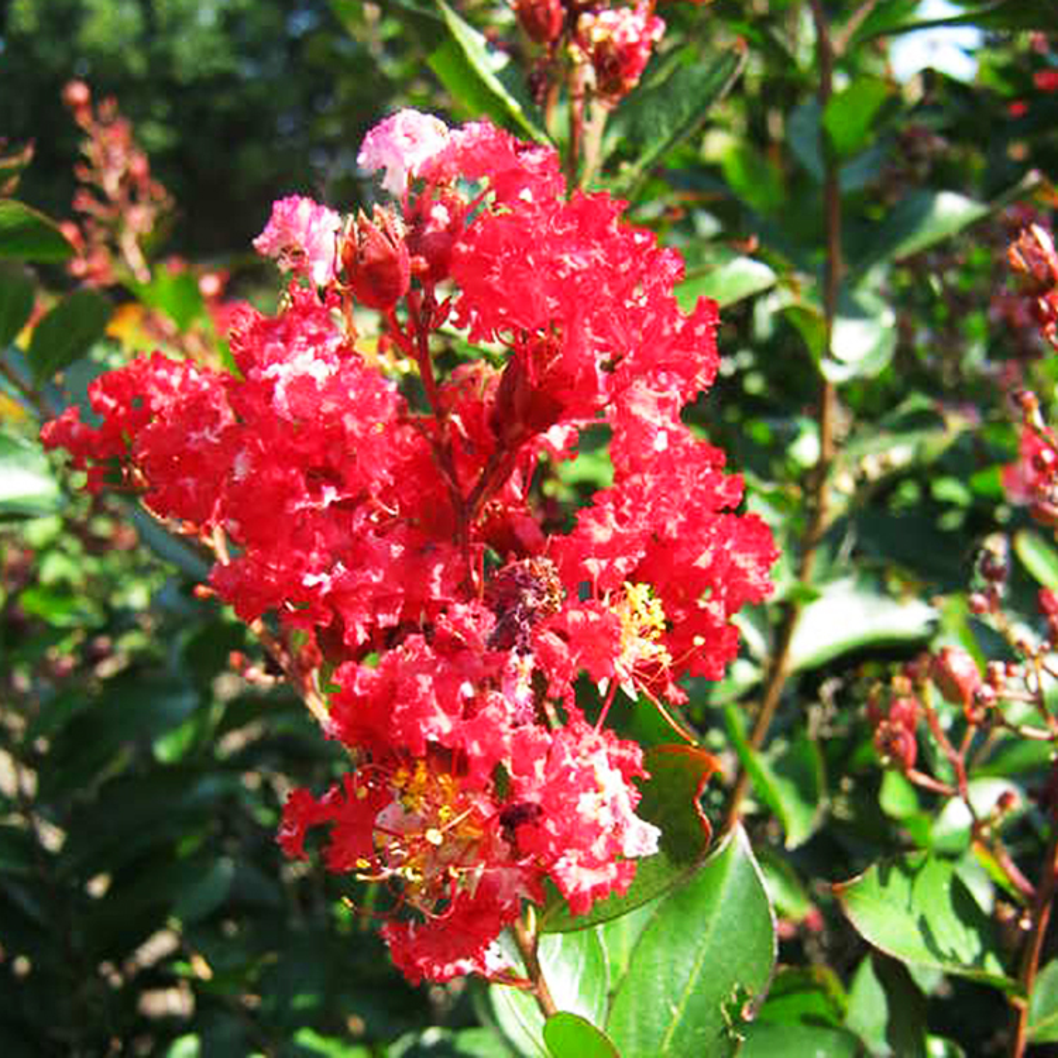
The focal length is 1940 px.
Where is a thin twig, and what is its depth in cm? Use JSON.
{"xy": [533, 965], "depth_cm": 24.0}
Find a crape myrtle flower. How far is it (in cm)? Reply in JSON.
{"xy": [459, 521], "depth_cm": 23.7}
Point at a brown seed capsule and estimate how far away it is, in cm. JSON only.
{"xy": [375, 260], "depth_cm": 23.0}
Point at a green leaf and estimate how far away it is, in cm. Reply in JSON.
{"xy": [673, 840], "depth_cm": 24.2}
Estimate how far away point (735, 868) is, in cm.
26.6
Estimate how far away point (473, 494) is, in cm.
24.0
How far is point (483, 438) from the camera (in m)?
0.242
